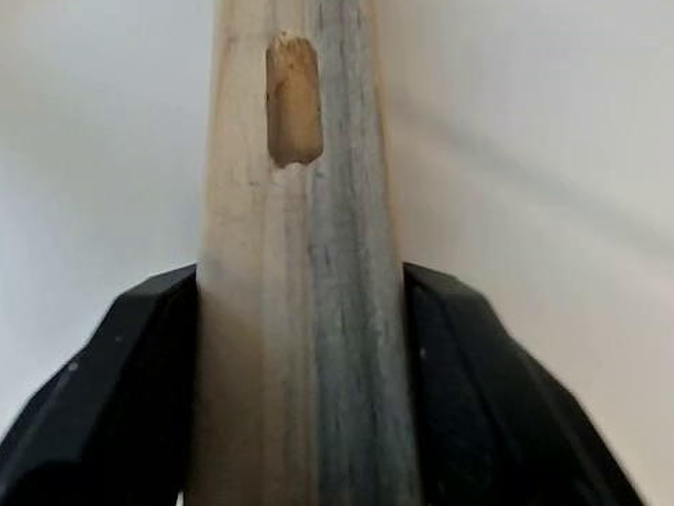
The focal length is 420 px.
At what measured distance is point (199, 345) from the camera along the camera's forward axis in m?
0.077

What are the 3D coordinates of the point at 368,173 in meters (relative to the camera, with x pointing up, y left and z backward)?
(0.016, -0.006, -0.086)

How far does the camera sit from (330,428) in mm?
70

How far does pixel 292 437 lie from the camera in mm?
70

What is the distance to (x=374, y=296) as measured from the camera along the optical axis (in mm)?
78

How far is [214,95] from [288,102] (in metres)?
0.017

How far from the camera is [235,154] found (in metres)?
0.089

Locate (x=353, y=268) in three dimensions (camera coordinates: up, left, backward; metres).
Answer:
(-0.003, -0.003, -0.079)

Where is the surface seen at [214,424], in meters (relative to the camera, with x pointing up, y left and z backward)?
(-0.029, 0.021, -0.072)

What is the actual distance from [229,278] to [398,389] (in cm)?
3.7

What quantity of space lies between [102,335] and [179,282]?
17 mm

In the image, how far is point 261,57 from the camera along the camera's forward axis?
97 millimetres

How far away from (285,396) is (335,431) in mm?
10

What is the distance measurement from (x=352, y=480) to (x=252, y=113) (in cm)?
7.4

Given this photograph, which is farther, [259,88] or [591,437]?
[259,88]

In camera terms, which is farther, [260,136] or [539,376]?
[260,136]

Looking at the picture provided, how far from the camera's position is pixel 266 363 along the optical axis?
0.248 feet

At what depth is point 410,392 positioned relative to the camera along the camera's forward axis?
0.236 feet

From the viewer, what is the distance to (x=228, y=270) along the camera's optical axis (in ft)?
0.264

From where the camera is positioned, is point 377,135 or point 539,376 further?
point 377,135

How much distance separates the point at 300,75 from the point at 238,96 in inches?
0.59
